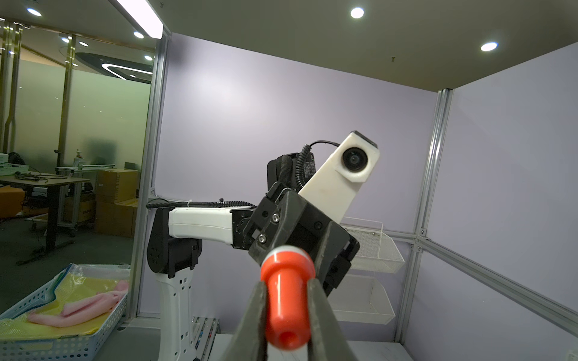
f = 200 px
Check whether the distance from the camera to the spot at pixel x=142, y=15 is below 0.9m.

yes

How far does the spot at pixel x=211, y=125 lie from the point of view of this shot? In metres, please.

The camera is 0.71m from the spot at pixel x=211, y=125.

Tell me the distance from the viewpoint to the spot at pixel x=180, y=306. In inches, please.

Close to 17in.

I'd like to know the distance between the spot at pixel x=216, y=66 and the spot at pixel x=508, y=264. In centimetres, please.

About 100cm apart.

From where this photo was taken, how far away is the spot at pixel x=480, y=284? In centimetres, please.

57cm from the camera.

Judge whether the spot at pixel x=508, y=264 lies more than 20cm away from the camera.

yes

